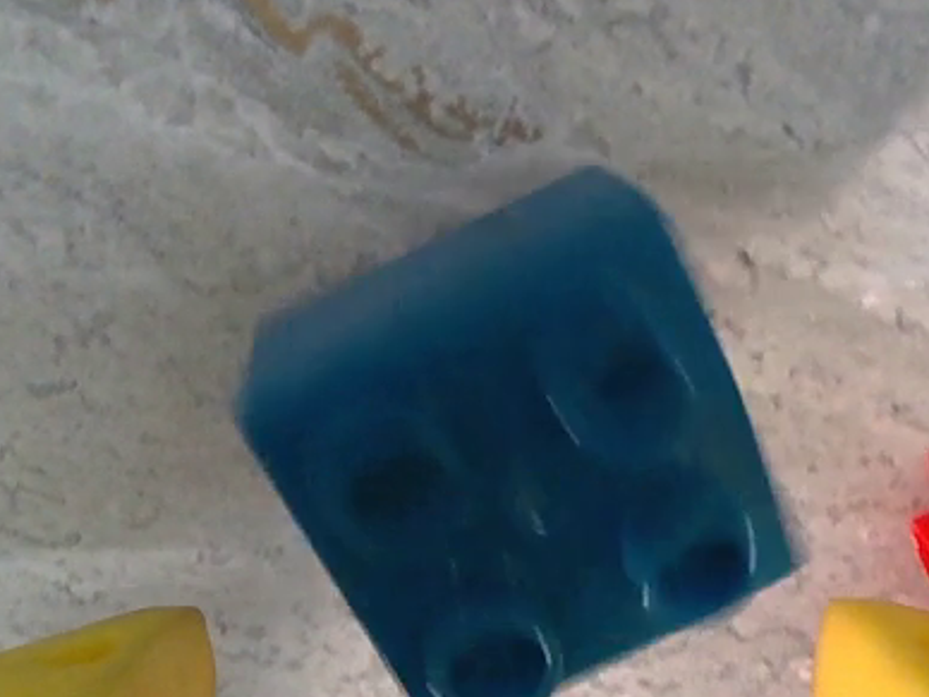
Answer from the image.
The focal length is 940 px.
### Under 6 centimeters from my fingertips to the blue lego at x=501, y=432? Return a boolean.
true

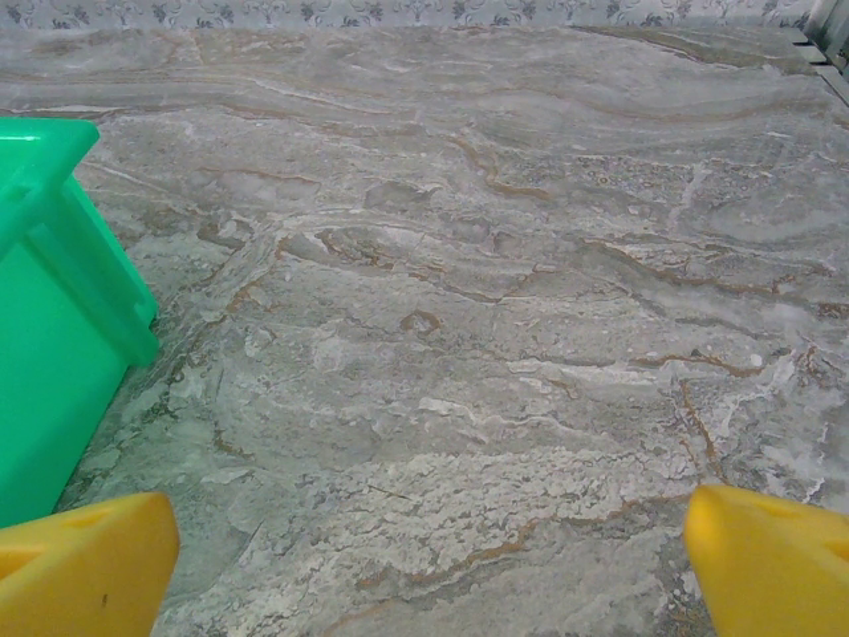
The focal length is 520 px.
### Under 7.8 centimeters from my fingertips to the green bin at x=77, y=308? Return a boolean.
false

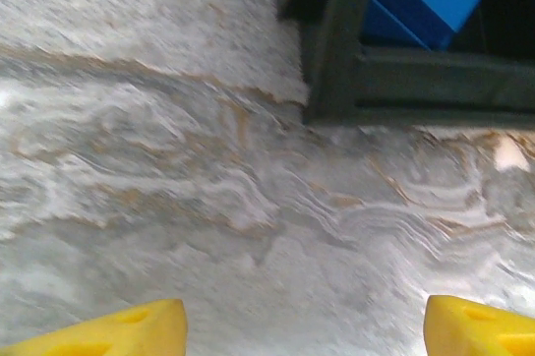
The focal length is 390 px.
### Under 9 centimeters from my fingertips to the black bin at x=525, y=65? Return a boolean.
false

